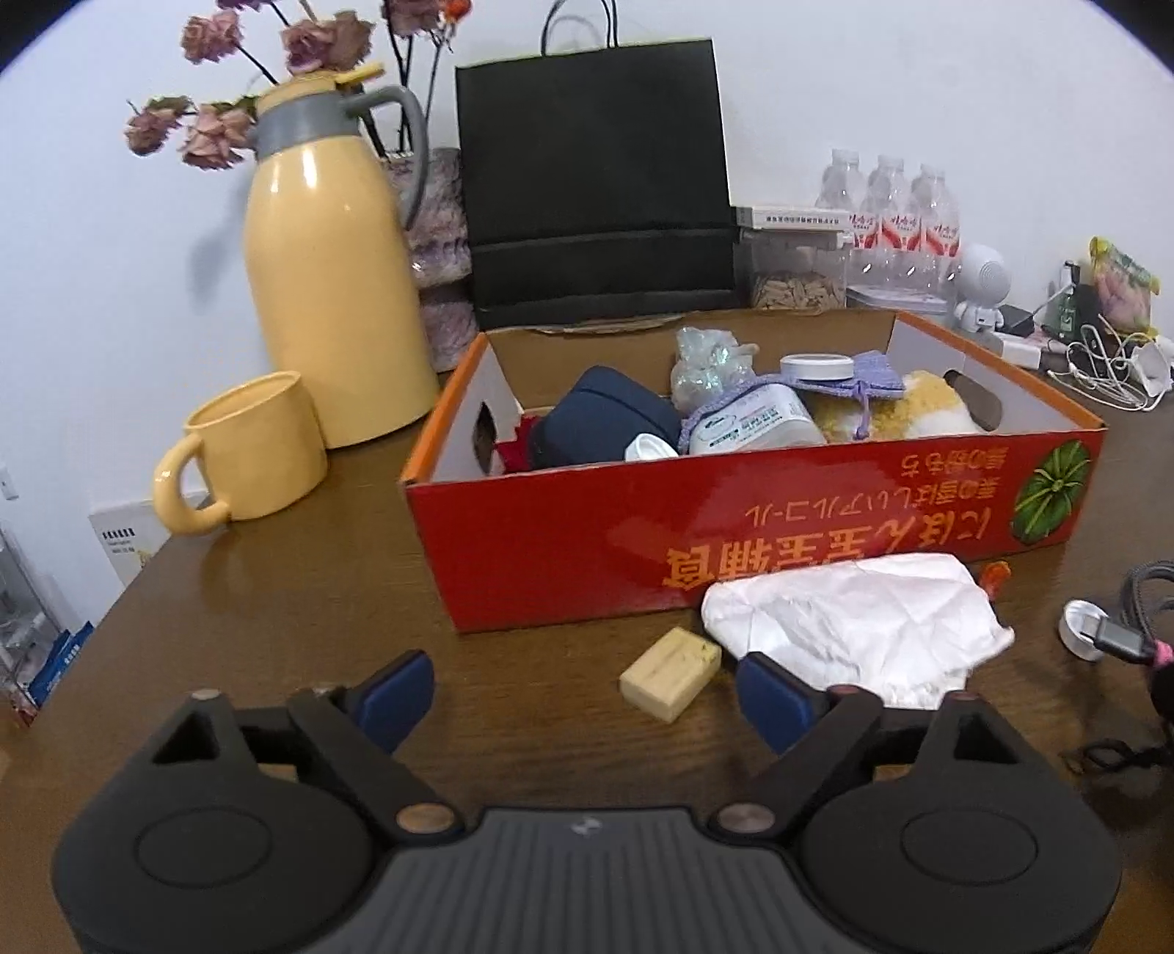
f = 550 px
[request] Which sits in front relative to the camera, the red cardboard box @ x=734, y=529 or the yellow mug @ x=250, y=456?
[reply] The red cardboard box.
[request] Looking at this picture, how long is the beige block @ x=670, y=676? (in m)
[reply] 0.034 m.
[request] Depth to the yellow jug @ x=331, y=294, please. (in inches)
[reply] 13.5 in.
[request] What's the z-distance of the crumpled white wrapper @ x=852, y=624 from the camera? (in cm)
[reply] 17.0 cm.
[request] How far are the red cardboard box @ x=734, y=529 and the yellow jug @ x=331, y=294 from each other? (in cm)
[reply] 33.4 cm.
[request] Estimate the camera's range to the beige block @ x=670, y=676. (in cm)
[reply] 17.6 cm.
